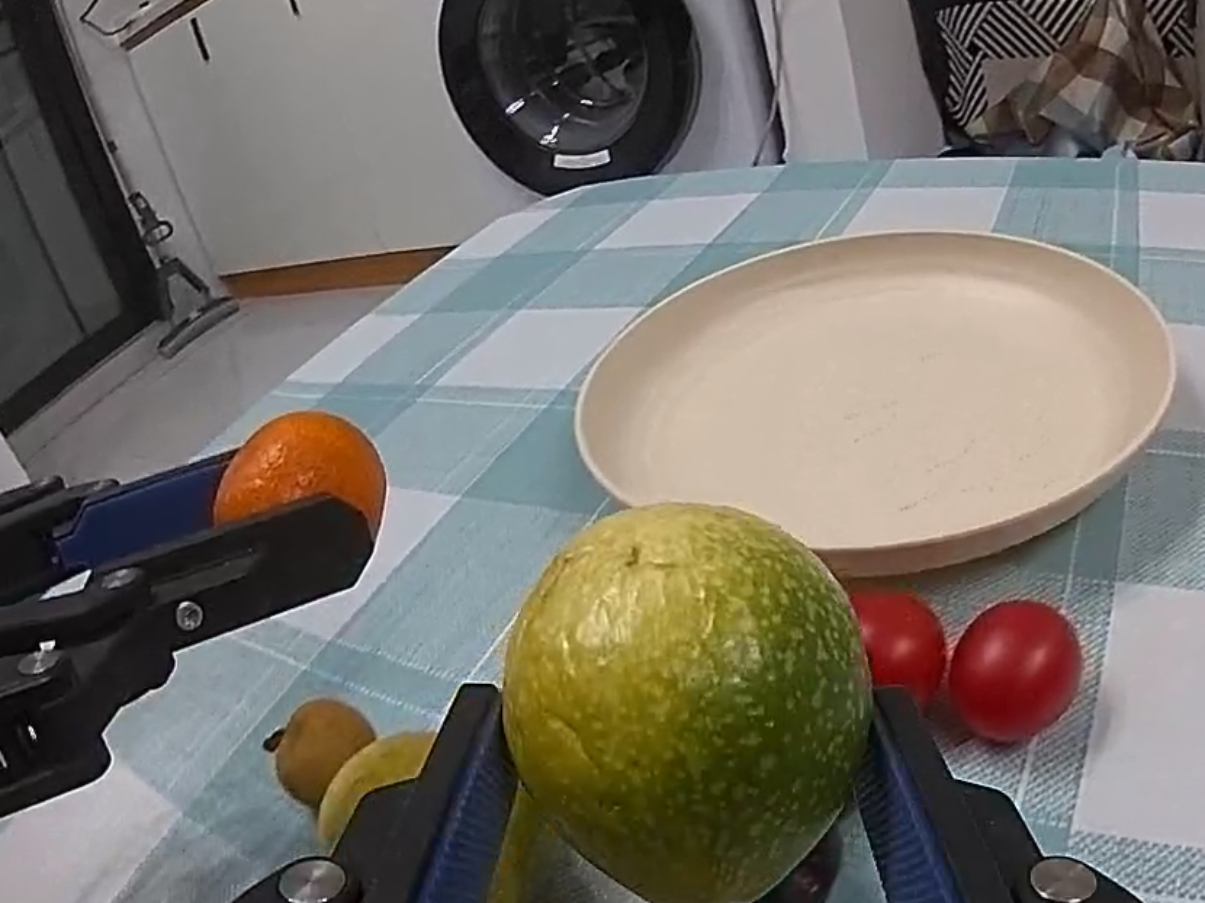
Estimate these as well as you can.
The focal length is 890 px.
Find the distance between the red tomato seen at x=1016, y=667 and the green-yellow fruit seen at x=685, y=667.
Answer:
Roughly 10.4cm.
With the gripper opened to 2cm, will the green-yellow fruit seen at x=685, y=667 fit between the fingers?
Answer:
No.
